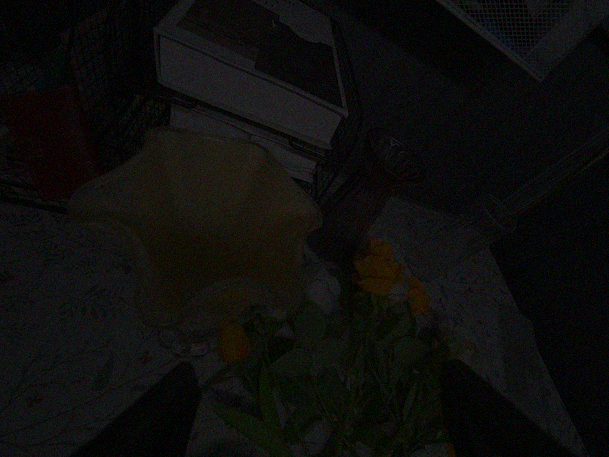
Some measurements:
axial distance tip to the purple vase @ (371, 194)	289 mm
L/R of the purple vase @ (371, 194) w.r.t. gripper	right
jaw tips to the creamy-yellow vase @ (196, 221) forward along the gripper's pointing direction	150 mm
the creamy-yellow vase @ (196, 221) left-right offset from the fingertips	111 mm to the left
